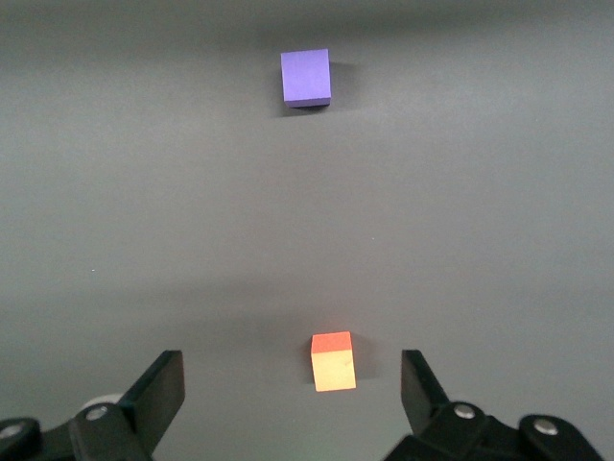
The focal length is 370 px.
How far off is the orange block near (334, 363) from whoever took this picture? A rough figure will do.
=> 55 centimeters.
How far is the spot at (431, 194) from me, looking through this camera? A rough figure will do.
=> 56 centimeters.
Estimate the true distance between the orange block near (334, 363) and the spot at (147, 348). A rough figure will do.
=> 32 centimeters.
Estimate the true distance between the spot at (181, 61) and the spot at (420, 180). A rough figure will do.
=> 39 centimeters.
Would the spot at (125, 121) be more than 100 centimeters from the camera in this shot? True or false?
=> False.
